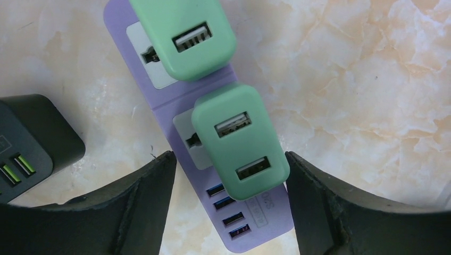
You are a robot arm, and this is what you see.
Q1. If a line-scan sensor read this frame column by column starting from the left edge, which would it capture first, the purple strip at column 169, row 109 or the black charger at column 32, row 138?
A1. the black charger

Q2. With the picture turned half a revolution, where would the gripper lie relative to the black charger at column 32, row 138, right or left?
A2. left

